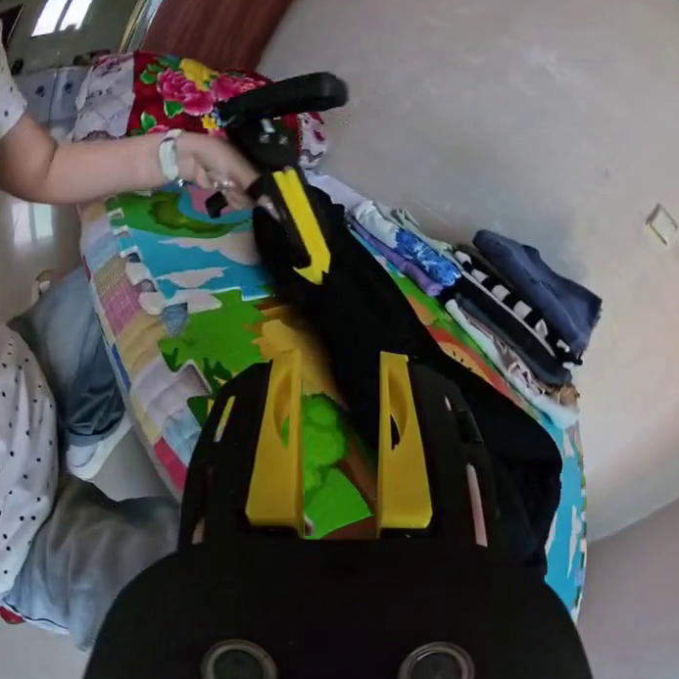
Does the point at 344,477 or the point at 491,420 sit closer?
the point at 344,477

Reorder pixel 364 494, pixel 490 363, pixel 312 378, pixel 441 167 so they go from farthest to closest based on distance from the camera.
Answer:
pixel 441 167 → pixel 490 363 → pixel 312 378 → pixel 364 494

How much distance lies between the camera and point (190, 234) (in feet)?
1.705

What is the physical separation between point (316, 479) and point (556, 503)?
1.324 feet

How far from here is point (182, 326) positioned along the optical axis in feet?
1.179

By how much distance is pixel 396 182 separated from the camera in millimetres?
1274

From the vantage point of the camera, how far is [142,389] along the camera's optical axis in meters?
0.322

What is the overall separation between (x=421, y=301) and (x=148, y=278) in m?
0.722

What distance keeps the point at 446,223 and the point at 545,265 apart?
1.662 ft

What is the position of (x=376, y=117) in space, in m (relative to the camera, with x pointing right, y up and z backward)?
(0.192, 1.180, -1.192)

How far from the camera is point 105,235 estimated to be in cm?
45.9

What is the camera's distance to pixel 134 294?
374 mm

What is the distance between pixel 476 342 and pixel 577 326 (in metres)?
0.331

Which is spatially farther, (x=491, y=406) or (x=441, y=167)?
(x=441, y=167)

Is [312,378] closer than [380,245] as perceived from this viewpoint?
Yes

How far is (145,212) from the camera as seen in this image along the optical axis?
0.516 meters

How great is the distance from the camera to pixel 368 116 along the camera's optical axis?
1.211 meters

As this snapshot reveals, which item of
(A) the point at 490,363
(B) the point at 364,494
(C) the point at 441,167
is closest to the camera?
(B) the point at 364,494

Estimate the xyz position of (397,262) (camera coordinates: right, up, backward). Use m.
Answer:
(0.200, 0.271, -0.931)

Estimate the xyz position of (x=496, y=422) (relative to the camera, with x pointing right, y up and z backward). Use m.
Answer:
(0.260, -0.134, -0.399)

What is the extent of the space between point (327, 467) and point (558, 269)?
123.5 centimetres

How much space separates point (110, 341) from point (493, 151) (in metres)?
1.468

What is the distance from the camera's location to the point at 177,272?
0.424 meters
